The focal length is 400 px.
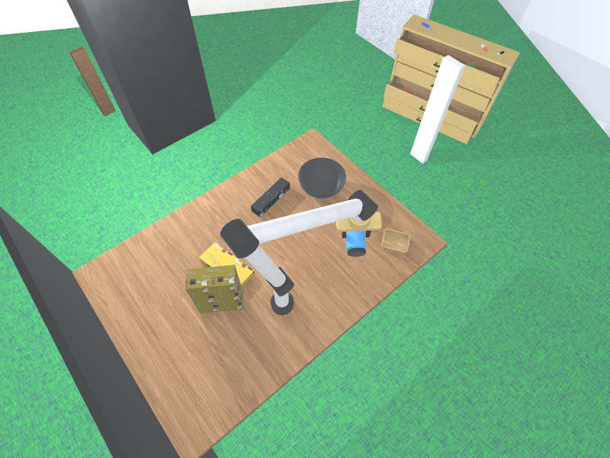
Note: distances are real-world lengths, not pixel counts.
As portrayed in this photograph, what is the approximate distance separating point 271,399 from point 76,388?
0.977 m

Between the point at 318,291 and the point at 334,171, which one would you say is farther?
the point at 334,171

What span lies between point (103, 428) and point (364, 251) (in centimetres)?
90.5

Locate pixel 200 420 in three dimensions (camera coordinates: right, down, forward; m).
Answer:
(-0.324, 0.590, 1.235)

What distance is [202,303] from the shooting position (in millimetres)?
1339

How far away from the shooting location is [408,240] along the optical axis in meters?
1.572

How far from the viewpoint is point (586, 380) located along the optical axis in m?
2.046

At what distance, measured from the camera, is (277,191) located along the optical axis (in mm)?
1651

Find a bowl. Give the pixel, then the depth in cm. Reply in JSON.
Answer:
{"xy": [322, 178], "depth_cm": 173.4}

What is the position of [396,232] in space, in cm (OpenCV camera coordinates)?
(36.0, 1.4, 158.2)

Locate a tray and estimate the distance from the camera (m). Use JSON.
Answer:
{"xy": [395, 242], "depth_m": 1.573}

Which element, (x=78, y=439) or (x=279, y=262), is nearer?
(x=279, y=262)

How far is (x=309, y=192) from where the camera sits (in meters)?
1.607

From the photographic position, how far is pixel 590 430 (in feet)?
6.318

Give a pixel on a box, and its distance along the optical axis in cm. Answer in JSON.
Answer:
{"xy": [226, 258], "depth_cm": 150.4}

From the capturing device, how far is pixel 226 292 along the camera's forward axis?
128.7 cm

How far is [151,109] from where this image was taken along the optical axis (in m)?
2.559

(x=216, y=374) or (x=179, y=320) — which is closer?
(x=216, y=374)

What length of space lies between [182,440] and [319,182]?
1074 mm

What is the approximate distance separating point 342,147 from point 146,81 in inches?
52.88
